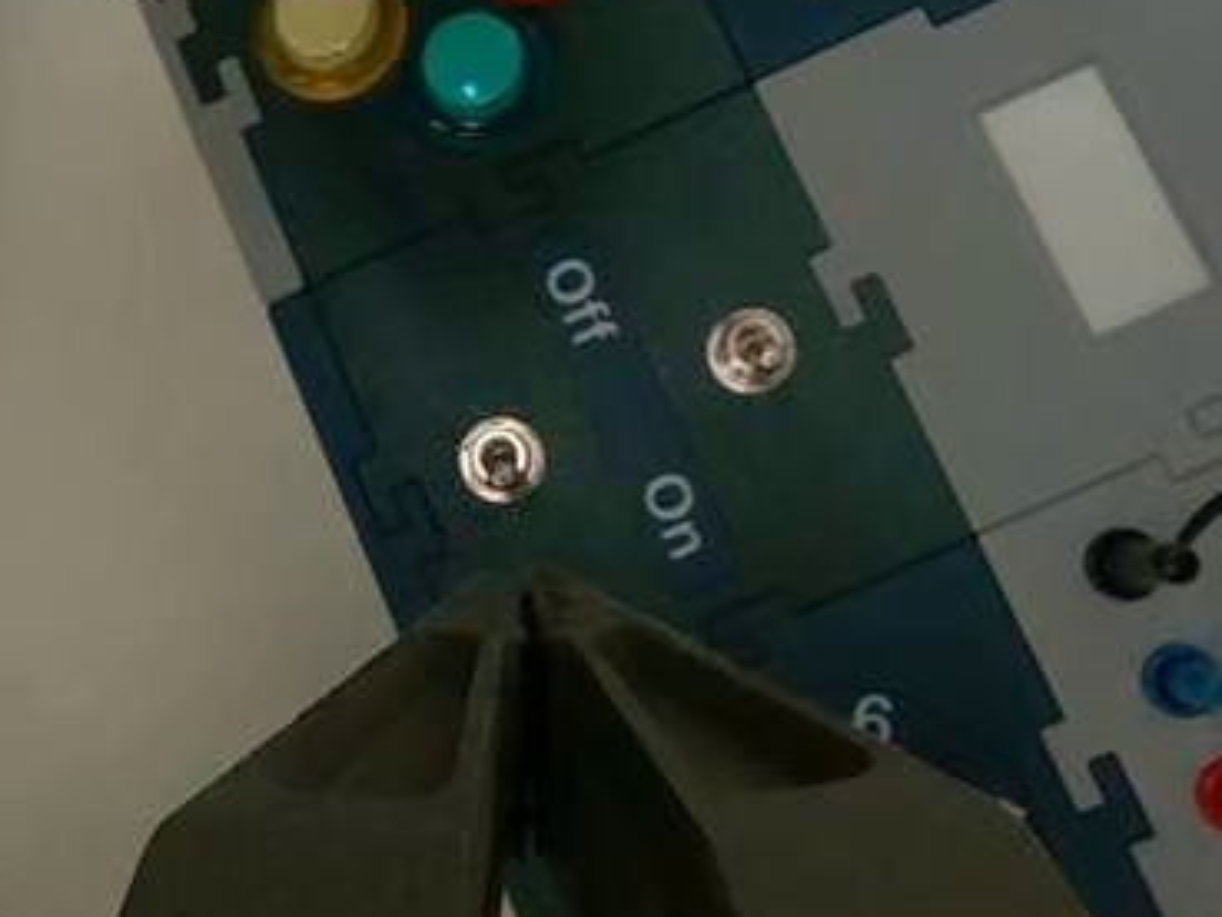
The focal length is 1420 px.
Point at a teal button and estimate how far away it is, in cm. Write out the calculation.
Position in the image: (476, 54)
Opposite edges: (474, 11), (474, 134)
Size in pixels = 134 - 11 = 123 px
Actual size ≈ 2.5 cm
Distance = focal length · actual size / size in pixels = 1420 · 2.5 / 123 = 28.9 cm
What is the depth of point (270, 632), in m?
0.366
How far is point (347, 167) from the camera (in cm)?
29.5
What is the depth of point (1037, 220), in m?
0.273
